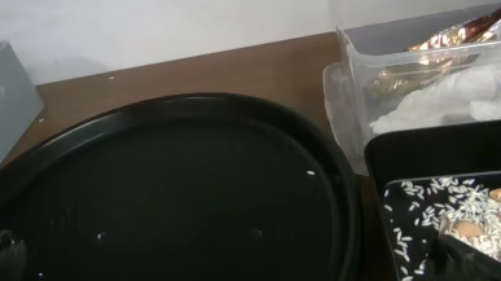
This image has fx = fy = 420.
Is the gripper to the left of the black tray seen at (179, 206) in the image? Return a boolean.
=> false
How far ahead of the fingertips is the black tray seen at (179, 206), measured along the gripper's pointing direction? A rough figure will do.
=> 21 centimeters.
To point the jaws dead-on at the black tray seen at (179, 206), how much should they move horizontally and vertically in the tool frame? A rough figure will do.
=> 4 centimeters to the left, 16 centimeters down.
